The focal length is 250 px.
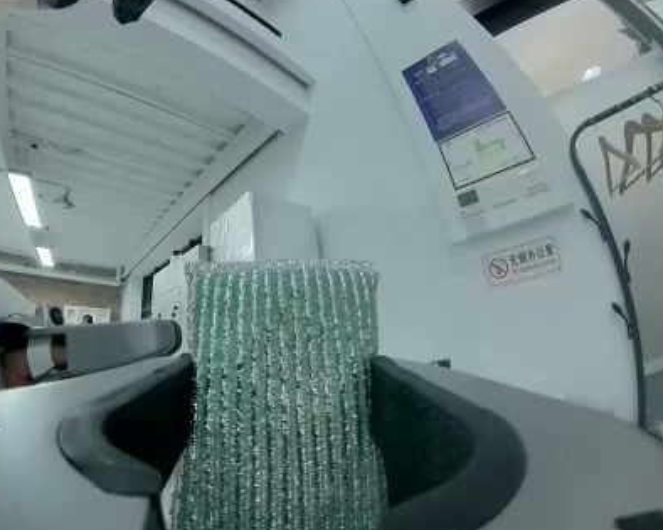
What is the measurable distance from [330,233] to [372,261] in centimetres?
27.1

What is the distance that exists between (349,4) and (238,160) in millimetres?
1488

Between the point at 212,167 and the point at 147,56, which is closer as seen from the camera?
the point at 147,56

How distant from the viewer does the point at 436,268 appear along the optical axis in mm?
948

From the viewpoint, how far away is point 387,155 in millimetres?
1106

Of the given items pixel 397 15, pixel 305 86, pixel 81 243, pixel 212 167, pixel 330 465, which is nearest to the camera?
pixel 330 465

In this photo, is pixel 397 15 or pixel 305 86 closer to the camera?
pixel 397 15

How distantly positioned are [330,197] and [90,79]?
1.789m

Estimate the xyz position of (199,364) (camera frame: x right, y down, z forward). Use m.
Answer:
(-0.054, 0.044, 0.096)

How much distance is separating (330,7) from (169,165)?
1.966 meters

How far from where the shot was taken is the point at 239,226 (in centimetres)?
100.2

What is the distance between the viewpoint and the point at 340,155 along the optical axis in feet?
4.145

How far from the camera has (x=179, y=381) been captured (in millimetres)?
87

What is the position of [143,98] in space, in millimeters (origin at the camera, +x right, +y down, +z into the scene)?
(-1268, -1149, 1219)

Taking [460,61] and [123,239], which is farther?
[123,239]

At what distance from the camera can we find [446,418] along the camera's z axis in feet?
0.225

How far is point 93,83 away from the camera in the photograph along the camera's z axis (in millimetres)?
951

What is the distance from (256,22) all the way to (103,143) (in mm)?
1570

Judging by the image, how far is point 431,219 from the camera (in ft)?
3.196

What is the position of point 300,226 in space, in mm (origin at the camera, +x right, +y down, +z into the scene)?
(-140, -176, 1142)

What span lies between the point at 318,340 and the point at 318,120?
61.75 inches

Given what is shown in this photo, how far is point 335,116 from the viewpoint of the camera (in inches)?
51.66

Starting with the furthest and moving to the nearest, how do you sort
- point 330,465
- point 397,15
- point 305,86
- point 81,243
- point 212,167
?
point 81,243 → point 212,167 → point 305,86 → point 397,15 → point 330,465
